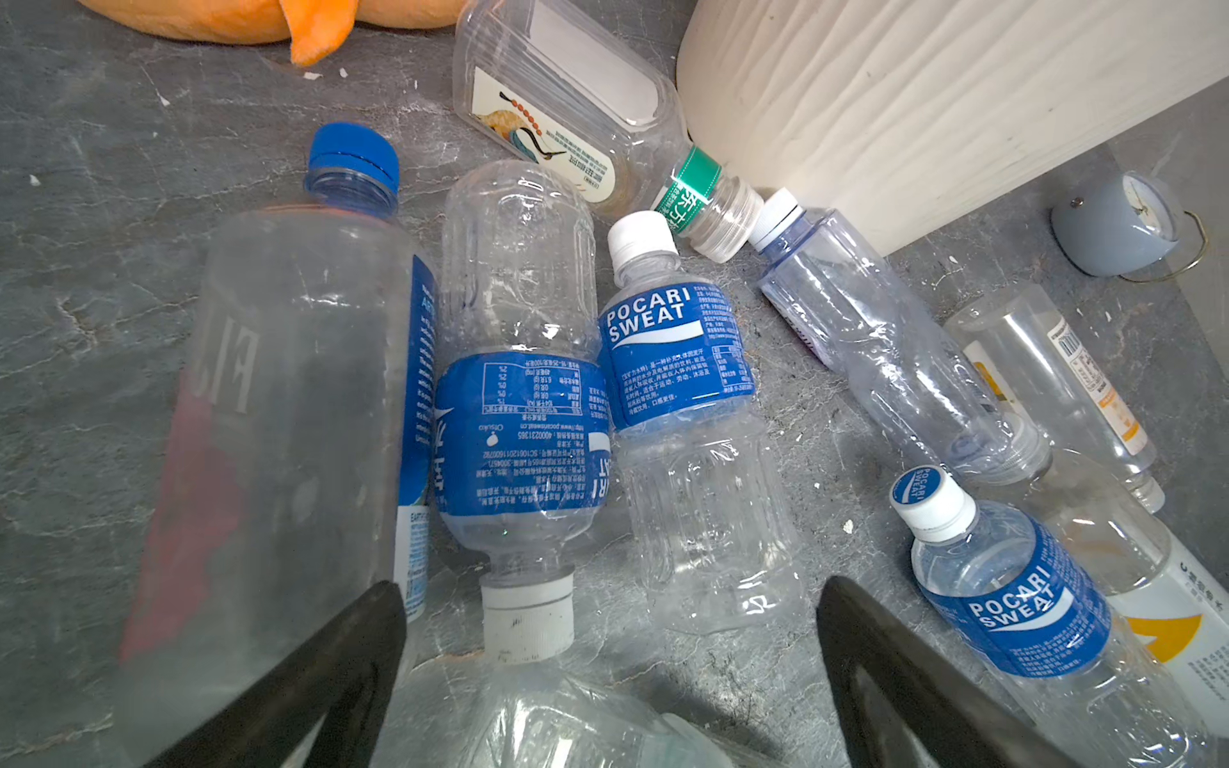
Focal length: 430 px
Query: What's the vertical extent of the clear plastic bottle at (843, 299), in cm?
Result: 5.3
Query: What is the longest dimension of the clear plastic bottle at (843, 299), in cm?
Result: 18.6
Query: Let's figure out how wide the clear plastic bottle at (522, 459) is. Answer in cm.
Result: 5.8
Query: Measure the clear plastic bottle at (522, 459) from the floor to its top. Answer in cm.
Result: 6.4
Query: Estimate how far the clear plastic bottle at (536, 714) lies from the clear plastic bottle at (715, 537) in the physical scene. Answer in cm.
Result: 9.7
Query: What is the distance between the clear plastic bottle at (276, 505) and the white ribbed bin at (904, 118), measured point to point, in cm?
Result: 27.6
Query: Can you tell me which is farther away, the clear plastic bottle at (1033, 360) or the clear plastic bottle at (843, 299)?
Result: clear plastic bottle at (1033, 360)
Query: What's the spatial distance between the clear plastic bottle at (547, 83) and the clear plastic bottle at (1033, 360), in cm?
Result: 32.2
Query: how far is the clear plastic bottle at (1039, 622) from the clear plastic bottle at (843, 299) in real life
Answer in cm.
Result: 16.1
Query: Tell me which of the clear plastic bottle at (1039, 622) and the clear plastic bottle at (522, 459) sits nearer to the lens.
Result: clear plastic bottle at (522, 459)
